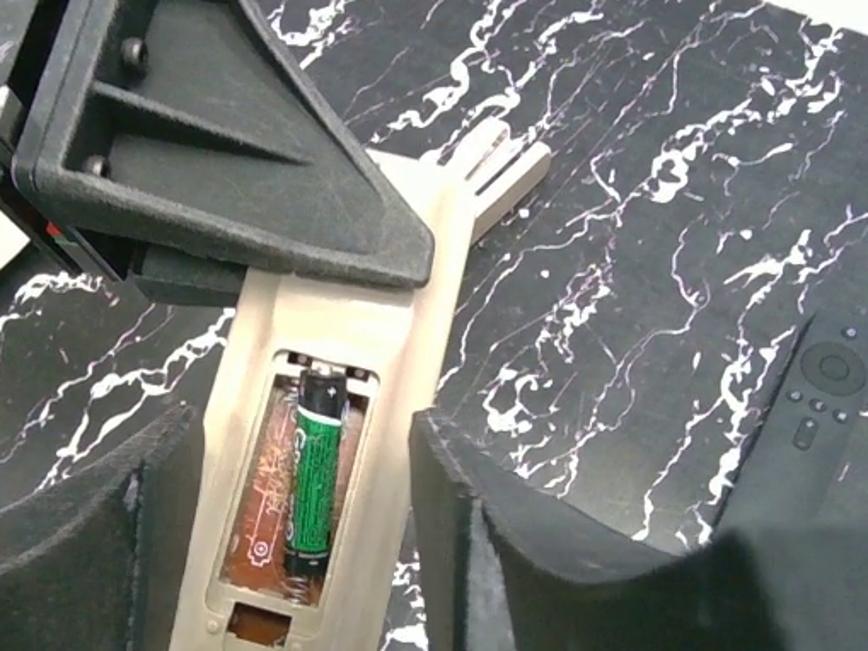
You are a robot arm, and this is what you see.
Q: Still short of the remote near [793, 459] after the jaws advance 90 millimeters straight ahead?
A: yes
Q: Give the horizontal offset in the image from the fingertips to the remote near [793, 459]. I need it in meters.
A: 0.244 meters right
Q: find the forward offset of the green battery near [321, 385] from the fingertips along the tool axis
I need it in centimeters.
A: roughly 0.9 centimeters
